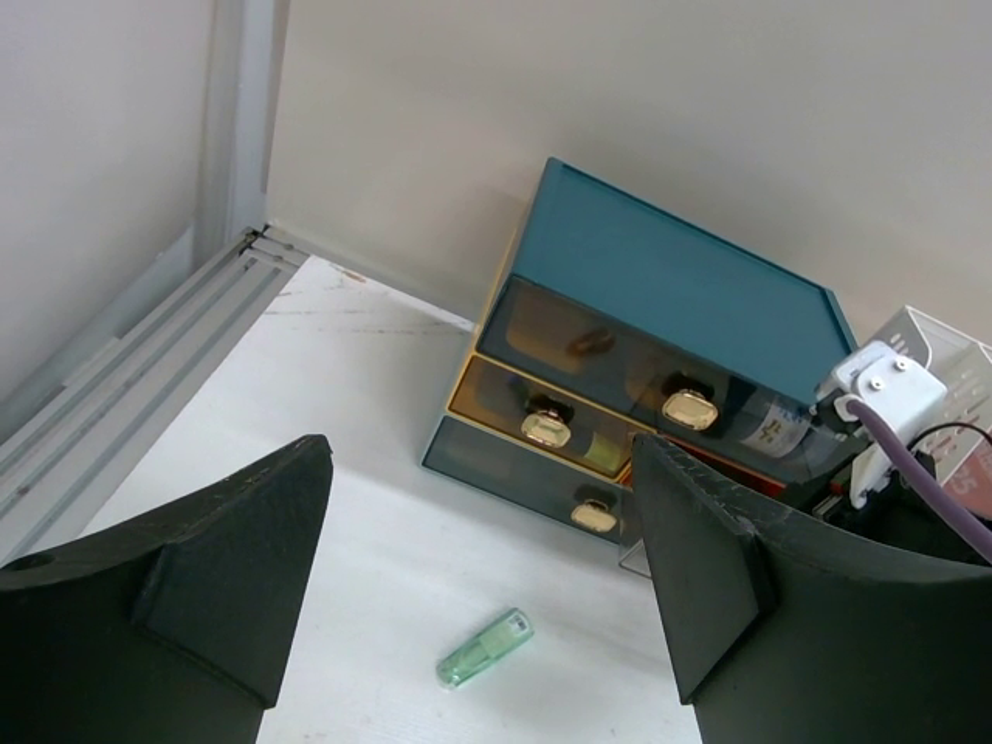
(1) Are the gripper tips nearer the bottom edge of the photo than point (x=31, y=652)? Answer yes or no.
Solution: no
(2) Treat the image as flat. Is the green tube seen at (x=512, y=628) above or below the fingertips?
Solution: below
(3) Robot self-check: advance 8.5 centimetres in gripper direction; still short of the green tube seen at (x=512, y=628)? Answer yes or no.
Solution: no
